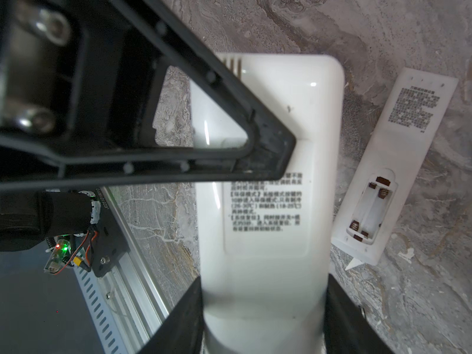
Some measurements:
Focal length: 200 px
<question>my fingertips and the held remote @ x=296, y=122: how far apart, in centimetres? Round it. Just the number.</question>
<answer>7</answer>
